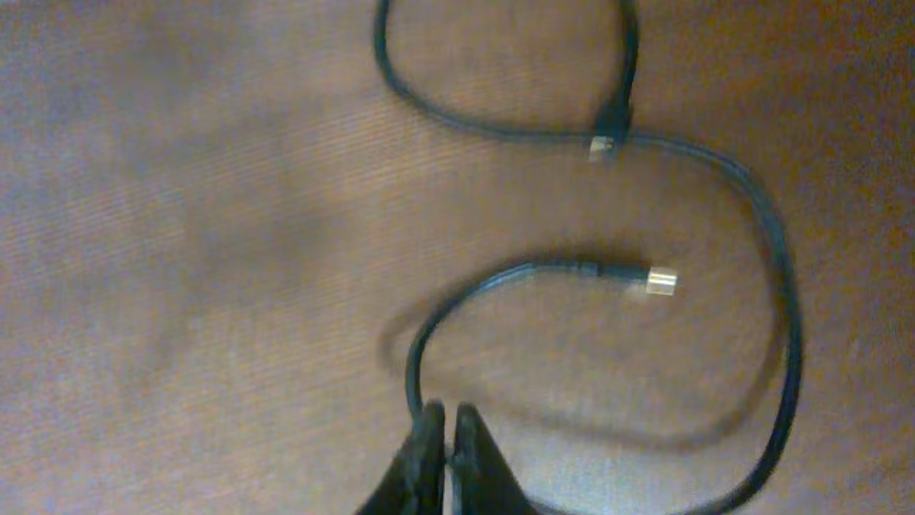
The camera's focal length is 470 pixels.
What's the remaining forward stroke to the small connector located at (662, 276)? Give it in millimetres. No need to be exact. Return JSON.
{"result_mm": 121}
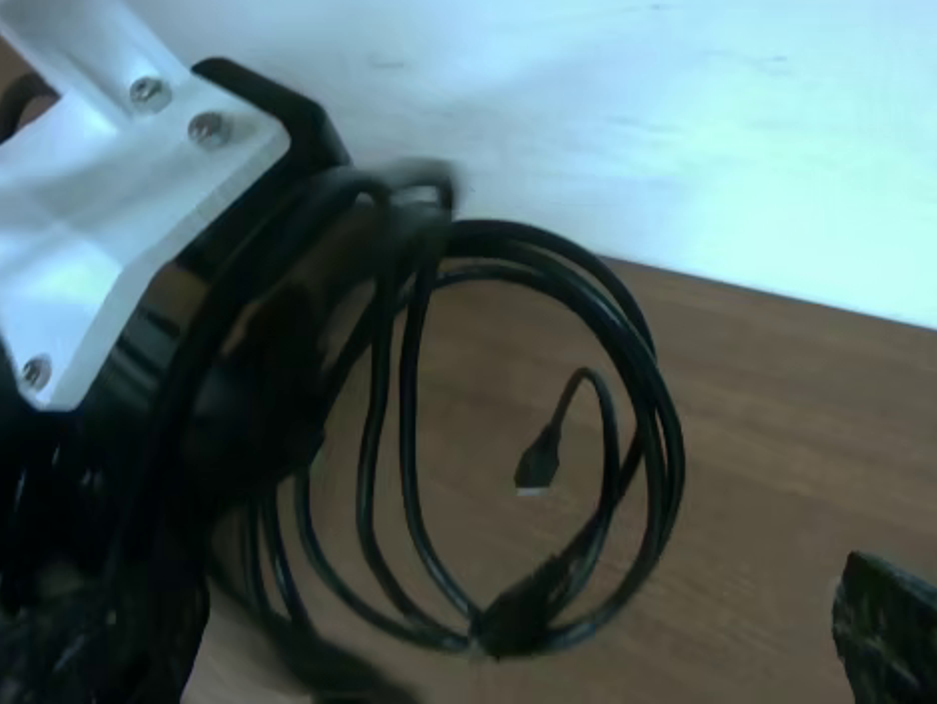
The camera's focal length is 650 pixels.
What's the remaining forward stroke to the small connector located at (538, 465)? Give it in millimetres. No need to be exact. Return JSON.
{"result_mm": 320}
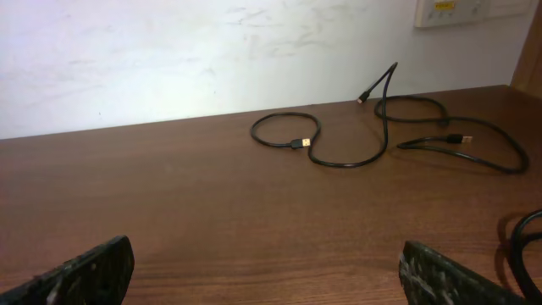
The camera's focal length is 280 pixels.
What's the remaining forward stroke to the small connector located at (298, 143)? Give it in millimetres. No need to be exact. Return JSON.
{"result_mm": 365}
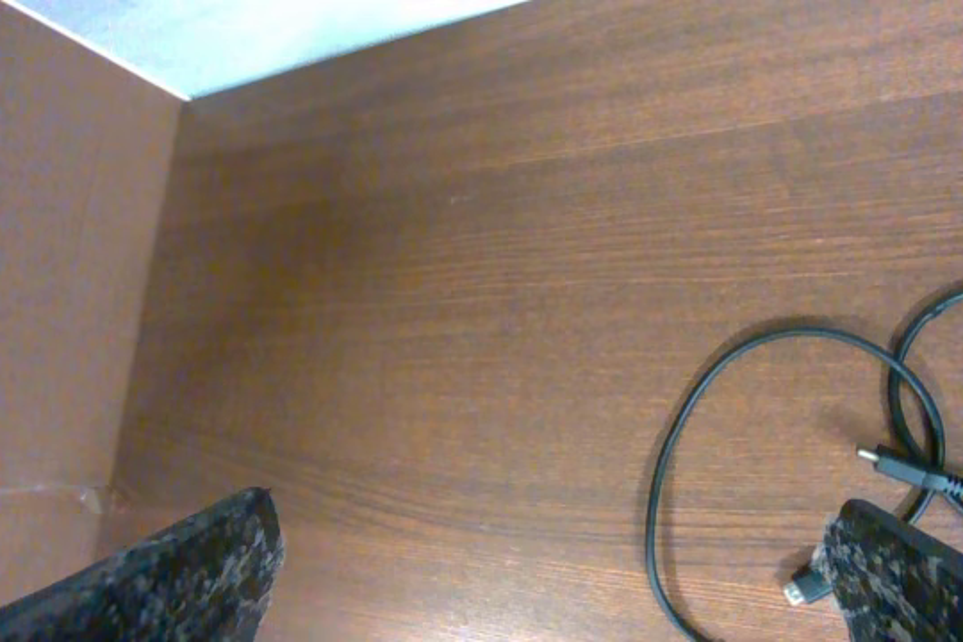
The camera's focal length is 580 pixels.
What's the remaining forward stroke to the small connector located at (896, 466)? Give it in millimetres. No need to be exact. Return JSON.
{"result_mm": 162}
